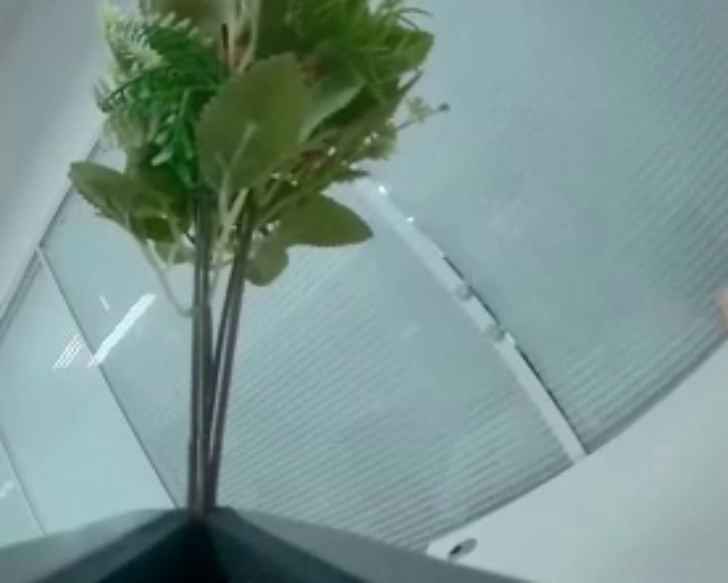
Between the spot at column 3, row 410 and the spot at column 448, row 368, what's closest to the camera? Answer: The spot at column 448, row 368.
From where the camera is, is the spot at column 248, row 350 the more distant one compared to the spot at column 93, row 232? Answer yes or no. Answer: No.
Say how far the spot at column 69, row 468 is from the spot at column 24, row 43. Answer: 2.19 metres.
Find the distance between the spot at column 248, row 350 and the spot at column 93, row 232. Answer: 0.80 metres.
